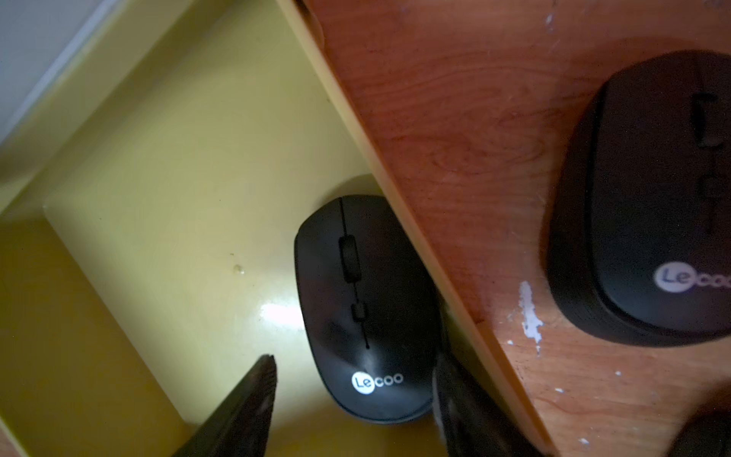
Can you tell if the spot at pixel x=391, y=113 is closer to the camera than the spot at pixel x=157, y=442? Yep
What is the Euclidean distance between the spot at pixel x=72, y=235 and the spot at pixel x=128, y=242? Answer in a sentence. That's roughly 0.040 m.
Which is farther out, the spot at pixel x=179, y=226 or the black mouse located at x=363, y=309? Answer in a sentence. The spot at pixel x=179, y=226 is the farther one.
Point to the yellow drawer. x=178, y=178
